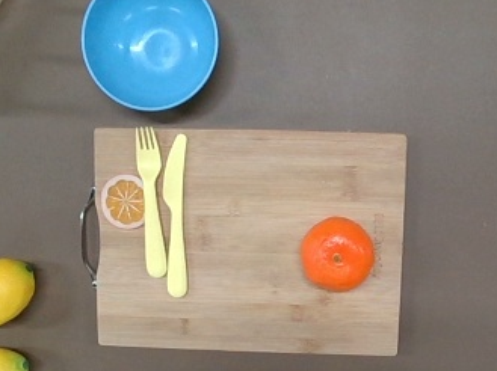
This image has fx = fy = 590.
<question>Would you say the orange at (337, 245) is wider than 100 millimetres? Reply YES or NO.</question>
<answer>NO</answer>
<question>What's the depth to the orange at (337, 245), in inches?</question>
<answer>22.2 inches</answer>
